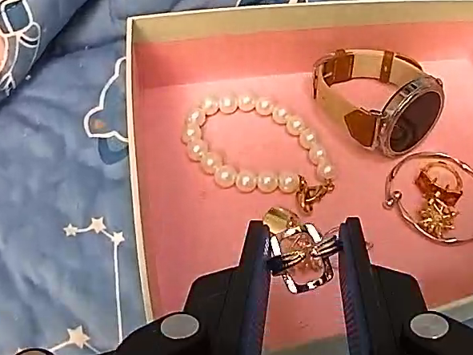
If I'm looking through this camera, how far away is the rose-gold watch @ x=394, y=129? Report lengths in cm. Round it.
22 cm.
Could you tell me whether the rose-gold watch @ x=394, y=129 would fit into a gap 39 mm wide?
No.
